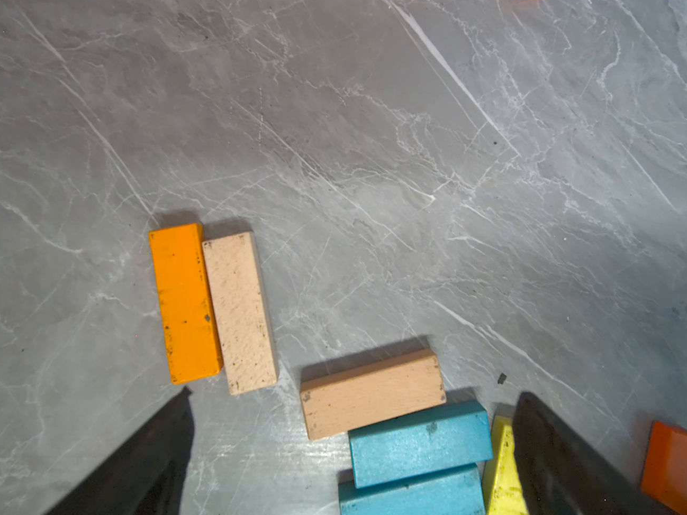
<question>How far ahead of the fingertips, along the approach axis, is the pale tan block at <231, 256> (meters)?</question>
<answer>Approx. 0.120 meters</answer>
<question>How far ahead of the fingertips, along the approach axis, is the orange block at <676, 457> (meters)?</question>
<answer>Approx. 0.081 meters</answer>
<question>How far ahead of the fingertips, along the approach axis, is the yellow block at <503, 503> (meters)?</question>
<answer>Approx. 0.061 meters</answer>
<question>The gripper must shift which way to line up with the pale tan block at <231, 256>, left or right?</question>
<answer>Left</answer>
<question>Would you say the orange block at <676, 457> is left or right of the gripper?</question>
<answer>Right</answer>
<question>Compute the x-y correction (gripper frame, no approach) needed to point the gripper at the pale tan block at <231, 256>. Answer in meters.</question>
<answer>Left 0.076 meters, down 0.032 meters</answer>
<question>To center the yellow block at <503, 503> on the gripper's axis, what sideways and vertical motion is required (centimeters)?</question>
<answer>Right 9.3 centimeters, down 16.8 centimeters</answer>
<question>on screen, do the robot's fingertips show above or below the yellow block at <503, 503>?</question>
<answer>Above</answer>
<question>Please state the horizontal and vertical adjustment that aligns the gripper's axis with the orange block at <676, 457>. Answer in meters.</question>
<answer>Right 0.215 meters, down 0.157 meters</answer>
